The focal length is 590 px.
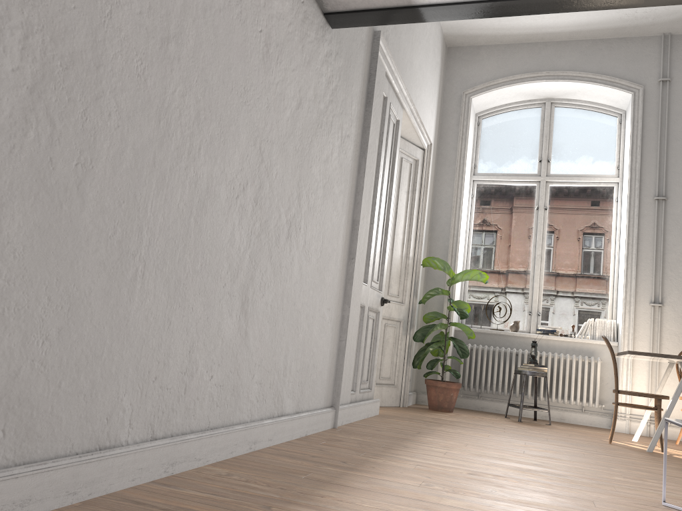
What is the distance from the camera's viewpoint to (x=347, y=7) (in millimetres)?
3375

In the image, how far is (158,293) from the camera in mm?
2136

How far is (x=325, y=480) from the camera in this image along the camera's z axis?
95.7 inches

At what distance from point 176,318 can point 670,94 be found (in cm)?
641

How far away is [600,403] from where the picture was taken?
21.3ft

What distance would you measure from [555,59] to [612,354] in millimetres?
3751

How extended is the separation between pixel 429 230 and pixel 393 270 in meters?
1.21

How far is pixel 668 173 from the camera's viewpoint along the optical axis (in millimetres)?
6424

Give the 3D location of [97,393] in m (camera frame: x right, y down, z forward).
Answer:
(-0.77, 0.42, 1.87)

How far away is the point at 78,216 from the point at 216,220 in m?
0.78

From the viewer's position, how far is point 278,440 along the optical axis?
10.4 ft

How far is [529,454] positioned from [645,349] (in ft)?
10.2

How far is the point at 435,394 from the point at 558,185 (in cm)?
307

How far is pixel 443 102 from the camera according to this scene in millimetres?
7363

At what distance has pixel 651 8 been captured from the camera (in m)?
6.24

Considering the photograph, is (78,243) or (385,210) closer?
(78,243)

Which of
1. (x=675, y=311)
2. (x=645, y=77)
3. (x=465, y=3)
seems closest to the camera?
(x=465, y=3)

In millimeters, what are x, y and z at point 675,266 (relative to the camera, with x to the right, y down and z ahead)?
(3540, 62, 6247)

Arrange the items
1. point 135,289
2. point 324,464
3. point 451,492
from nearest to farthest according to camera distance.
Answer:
point 135,289
point 451,492
point 324,464

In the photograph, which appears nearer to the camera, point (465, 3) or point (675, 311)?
point (465, 3)

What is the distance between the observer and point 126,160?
75.9 inches

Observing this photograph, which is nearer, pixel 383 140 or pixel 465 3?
pixel 465 3

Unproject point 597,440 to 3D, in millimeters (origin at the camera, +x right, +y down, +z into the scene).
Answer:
(2233, 1567, 5150)
